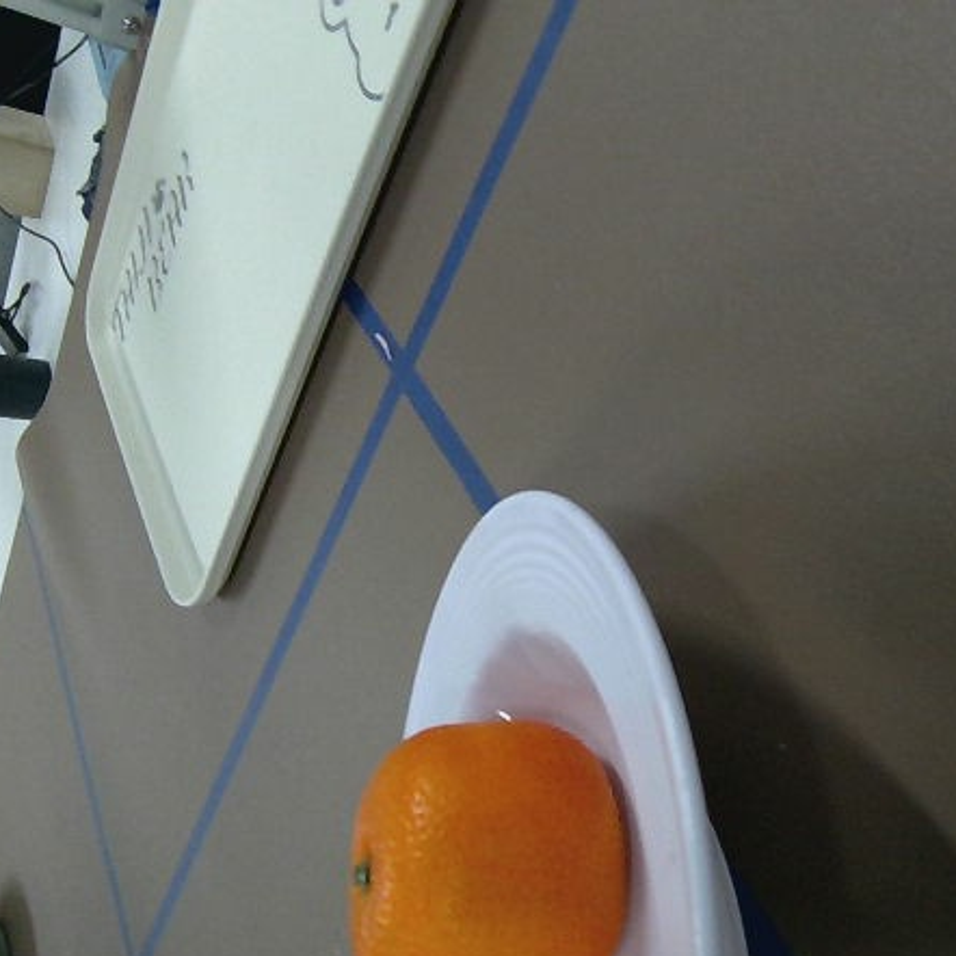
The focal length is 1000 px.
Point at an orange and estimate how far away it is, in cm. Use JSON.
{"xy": [489, 844], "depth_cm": 18.2}
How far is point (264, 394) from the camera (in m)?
0.436
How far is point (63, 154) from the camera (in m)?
1.163
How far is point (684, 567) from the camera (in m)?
0.249
